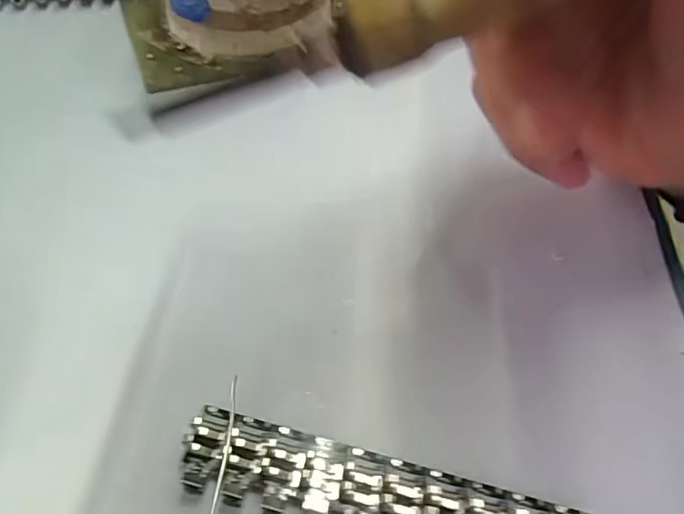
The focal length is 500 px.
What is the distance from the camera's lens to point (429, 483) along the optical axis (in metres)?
0.14

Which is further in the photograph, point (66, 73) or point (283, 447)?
point (66, 73)

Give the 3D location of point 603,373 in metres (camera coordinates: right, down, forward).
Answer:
(0.086, 0.038, 0.172)

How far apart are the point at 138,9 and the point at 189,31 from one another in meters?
0.04

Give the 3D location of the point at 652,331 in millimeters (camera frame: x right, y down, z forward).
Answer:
(105, 25, 178)

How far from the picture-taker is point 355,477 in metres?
0.14

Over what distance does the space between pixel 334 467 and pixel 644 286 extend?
129mm

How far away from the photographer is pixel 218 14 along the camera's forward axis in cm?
22.1

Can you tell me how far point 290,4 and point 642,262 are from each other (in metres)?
0.18

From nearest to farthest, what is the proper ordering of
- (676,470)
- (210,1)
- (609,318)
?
(676,470), (609,318), (210,1)

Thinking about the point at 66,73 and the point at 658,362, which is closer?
the point at 658,362

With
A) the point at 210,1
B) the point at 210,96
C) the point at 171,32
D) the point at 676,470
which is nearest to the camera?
the point at 210,96

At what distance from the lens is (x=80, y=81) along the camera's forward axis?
0.740 feet

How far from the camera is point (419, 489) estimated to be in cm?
13.9

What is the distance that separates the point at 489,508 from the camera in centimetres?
13.8

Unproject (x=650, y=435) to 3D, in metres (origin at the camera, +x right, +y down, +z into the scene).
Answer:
(0.093, 0.054, 0.160)

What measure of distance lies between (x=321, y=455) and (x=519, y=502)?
5.5 centimetres

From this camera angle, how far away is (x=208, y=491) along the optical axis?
0.435 ft

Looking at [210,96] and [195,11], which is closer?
[210,96]

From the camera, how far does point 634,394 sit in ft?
0.55

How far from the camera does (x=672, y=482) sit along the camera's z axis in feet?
0.50

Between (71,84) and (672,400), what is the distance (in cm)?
27.0
